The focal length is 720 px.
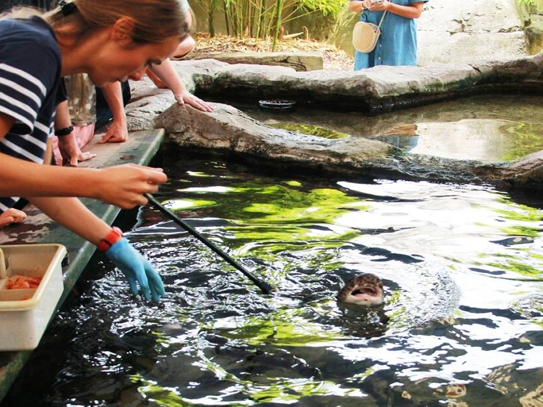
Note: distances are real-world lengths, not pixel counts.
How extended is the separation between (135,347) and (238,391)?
49cm

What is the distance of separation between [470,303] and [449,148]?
3.01 metres

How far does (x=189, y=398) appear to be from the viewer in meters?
2.42

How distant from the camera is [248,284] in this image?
10.9 ft

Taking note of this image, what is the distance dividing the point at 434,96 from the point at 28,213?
539cm

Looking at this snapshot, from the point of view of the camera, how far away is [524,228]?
408 centimetres

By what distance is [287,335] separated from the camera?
2.87m

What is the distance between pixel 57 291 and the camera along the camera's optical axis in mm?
2453

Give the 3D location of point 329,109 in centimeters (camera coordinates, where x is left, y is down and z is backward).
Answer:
(-58, -95, -728)

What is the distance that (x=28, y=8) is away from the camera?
6.69 ft

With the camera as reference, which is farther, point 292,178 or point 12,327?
point 292,178

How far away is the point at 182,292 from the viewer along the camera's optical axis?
3.20 metres

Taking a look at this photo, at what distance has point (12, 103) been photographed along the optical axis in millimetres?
1736

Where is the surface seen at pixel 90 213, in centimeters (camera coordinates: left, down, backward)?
(62, 3, -249)

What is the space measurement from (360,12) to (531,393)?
6.00 meters

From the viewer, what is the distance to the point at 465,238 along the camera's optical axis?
3915 millimetres

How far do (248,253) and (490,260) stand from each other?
3.99ft

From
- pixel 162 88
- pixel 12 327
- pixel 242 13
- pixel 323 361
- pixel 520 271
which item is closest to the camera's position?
pixel 12 327

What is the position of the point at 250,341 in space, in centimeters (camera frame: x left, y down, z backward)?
(8, 54, -280)

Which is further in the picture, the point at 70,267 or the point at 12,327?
the point at 70,267

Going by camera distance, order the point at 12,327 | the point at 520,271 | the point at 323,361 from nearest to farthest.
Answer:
the point at 12,327, the point at 323,361, the point at 520,271

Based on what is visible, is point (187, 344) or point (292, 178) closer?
point (187, 344)

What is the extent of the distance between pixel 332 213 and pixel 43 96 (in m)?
2.67
